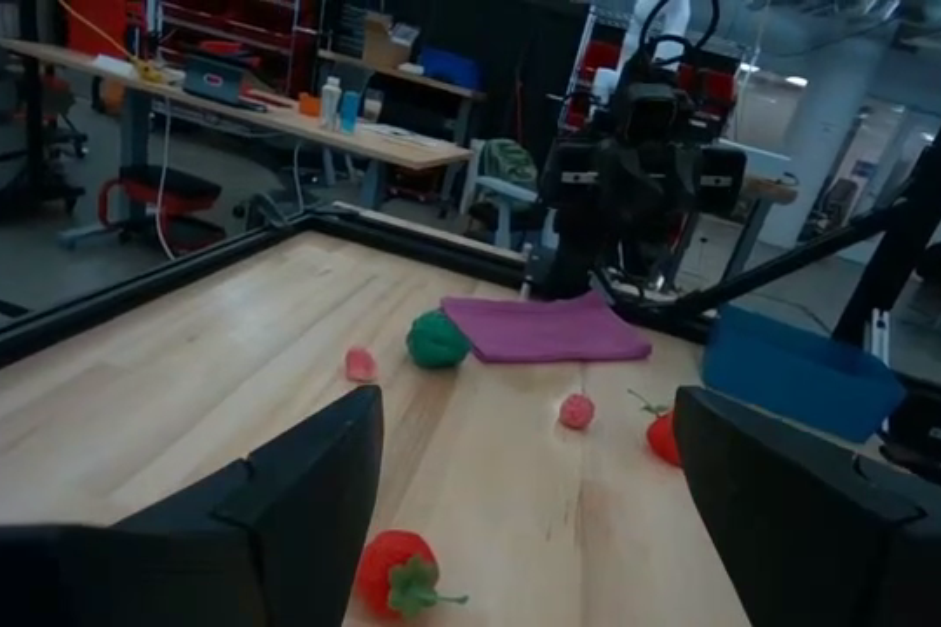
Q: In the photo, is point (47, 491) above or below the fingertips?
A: below
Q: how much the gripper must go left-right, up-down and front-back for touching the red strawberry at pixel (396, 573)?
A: 4.8 centimetres left, 14.1 centimetres down and 10.5 centimetres forward
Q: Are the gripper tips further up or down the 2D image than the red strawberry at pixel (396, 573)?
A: up
